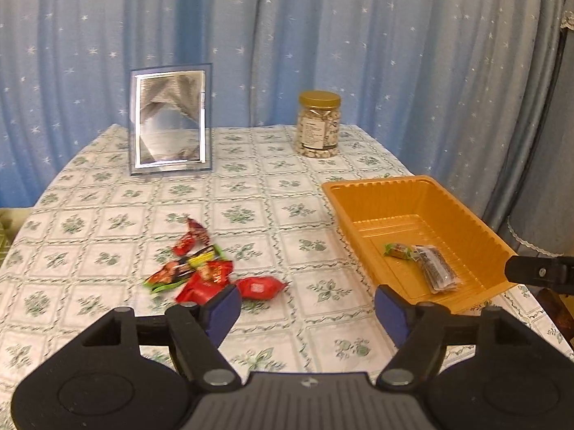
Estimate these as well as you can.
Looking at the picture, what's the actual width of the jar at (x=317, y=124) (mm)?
About 94 mm
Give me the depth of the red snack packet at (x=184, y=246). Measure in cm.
About 39.1 cm
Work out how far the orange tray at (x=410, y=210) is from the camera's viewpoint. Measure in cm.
About 51.8 cm
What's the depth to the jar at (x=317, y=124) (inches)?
About 25.2 in
